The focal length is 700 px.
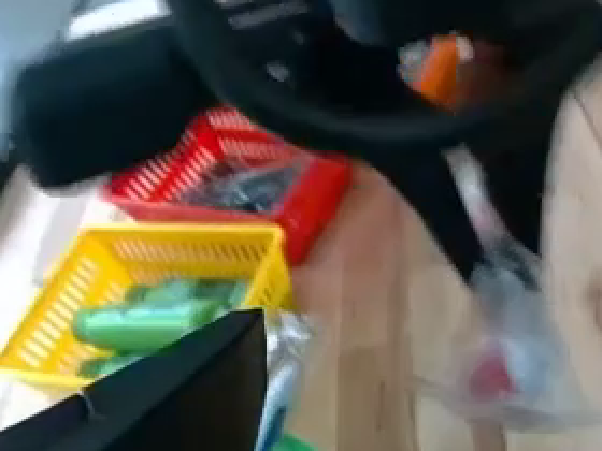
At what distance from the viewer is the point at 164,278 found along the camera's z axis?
0.49 metres

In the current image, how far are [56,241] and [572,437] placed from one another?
1.451 ft

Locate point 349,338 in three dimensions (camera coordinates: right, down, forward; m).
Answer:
(0.030, 0.068, 0.419)

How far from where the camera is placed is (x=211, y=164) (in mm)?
582

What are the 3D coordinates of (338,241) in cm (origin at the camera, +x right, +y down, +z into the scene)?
(2.8, 1.1, 48.2)

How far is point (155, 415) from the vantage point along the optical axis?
0.247ft

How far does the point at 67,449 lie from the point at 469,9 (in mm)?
78

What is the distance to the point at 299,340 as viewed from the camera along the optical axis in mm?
316

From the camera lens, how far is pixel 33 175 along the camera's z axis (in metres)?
0.16

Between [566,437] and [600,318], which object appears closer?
[566,437]

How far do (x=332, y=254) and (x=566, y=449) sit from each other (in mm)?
209

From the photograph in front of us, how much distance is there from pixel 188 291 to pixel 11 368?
0.348ft

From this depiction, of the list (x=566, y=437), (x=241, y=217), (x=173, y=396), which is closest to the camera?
(x=173, y=396)

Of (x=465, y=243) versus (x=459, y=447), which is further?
(x=459, y=447)

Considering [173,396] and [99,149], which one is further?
[99,149]

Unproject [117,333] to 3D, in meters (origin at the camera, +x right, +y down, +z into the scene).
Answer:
(-0.103, 0.063, 0.426)

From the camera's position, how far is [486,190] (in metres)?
0.17

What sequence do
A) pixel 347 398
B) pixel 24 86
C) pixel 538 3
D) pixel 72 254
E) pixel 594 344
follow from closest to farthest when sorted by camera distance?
pixel 538 3, pixel 24 86, pixel 594 344, pixel 347 398, pixel 72 254

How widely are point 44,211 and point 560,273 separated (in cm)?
45.0

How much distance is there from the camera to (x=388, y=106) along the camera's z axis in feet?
0.52

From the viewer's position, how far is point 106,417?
75 millimetres

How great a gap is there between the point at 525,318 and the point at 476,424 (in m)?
0.18

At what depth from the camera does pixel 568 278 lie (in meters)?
0.39
